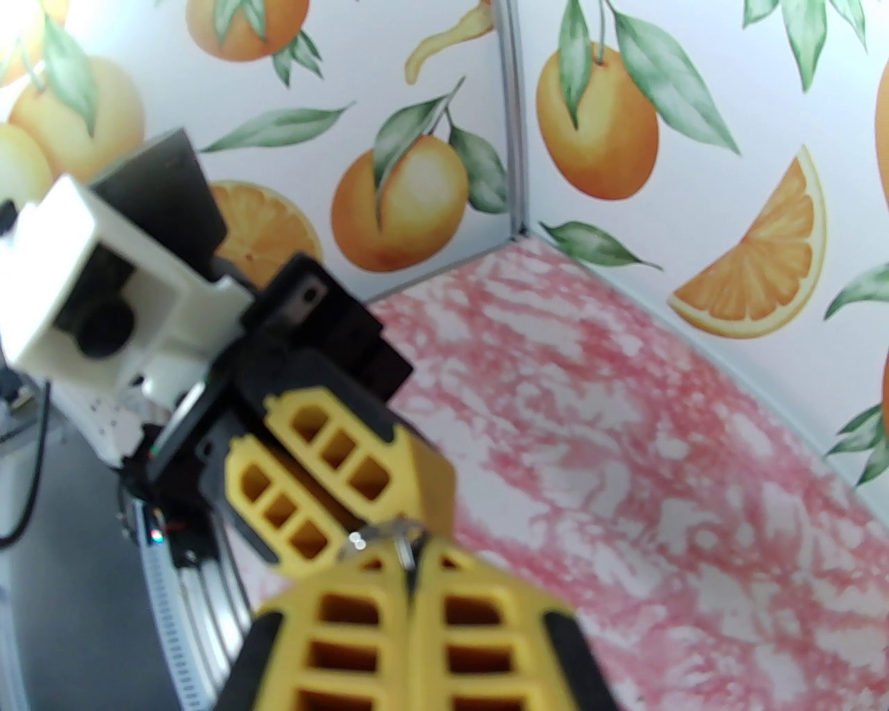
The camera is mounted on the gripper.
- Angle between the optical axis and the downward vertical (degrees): 46
